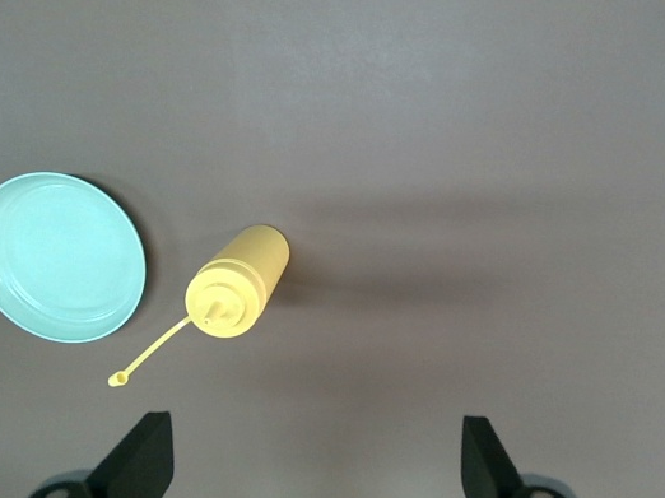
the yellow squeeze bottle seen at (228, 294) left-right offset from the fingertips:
Left by 9 centimetres
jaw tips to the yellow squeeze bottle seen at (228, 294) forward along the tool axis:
23 centimetres
